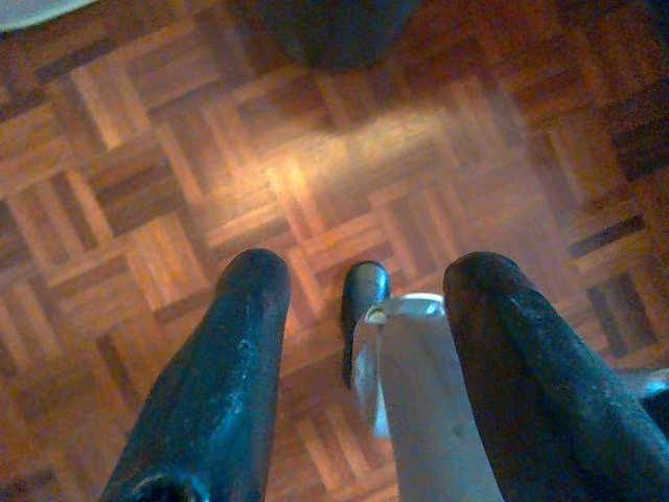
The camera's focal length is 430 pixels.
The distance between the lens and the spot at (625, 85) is 25 inches.
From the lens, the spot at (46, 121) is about 24 inches away.
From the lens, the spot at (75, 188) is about 25 inches away.
